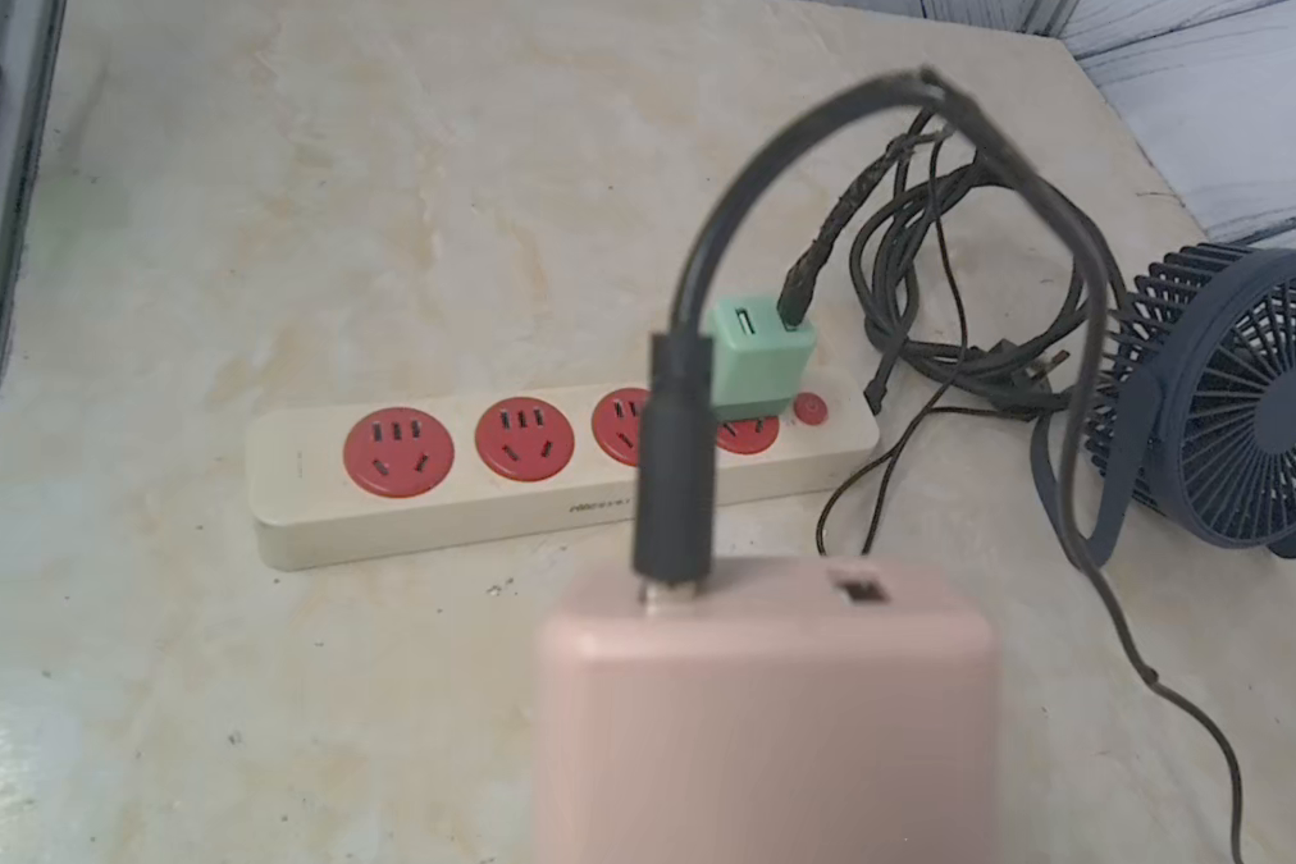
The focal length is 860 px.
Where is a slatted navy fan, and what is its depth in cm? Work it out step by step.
Position in the image: (1244, 378)
Edges: (1237, 246), (1237, 547)
Size in the image = 547 − 246 = 301 px
Physical size ≈ 12.5 cm
Depth = focal length × physical size / size in the image = 860 × 12.5 / 301 = 35.7 cm
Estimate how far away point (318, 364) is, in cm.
35.4
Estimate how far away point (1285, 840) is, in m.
0.36
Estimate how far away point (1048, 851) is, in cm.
32.6
